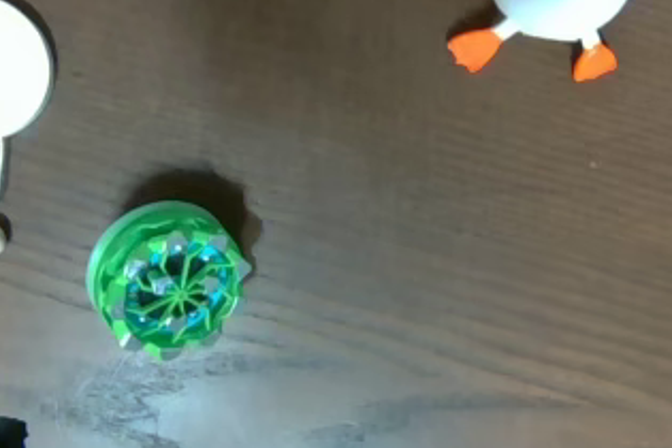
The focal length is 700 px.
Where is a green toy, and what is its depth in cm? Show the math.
Pixel: (167, 263)
Edges: (123, 215), (210, 342)
Apparent size = √((210 - 123)² + (342 - 215)²) = 154 px
Actual size ≈ 5.3 cm
Depth = focal length × actual size / apparent size = 700 × 5.3 / 154 = 24.1 cm
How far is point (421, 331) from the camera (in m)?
0.28
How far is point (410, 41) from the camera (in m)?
0.26
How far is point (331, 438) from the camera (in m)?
0.28
